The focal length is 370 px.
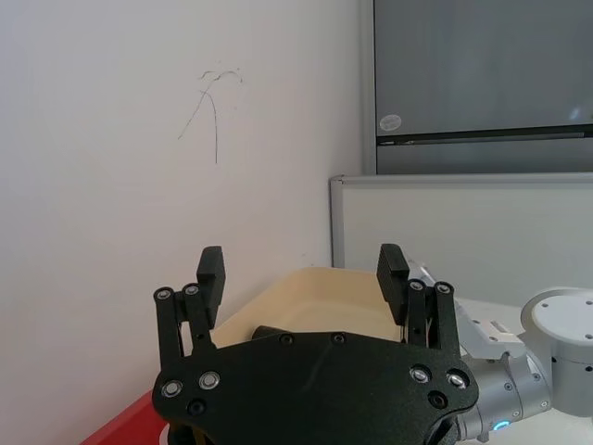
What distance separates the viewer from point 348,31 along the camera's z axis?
101.4 centimetres

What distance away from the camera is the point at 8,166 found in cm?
33.3

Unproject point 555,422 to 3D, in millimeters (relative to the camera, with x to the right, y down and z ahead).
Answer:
(300, 227, 420)

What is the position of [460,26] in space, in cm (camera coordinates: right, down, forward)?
(45.7, -55.8, 100.8)

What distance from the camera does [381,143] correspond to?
1.172 meters

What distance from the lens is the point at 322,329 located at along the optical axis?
2.081 ft

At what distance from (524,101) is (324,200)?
24.23 inches

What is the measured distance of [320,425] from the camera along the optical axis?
0.294ft

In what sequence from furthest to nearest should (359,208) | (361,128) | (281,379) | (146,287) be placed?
(361,128) > (359,208) > (146,287) > (281,379)

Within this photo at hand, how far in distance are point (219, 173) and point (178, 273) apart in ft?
0.559

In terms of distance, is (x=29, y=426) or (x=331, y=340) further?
(x=29, y=426)

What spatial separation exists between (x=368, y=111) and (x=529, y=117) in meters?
0.446

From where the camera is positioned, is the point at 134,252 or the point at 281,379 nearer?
the point at 281,379

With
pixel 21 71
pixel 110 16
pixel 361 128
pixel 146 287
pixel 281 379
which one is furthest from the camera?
pixel 361 128

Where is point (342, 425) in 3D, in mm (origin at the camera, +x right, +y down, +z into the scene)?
(11, 49, 89)

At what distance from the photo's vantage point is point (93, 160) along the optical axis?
40.3 centimetres

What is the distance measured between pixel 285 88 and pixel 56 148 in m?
0.482

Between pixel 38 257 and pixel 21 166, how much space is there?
9.0cm

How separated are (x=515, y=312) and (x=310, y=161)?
51.9 cm

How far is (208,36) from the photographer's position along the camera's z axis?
544mm

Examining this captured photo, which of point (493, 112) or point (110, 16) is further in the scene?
point (493, 112)

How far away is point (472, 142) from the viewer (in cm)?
106.3

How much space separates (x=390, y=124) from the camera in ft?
3.765
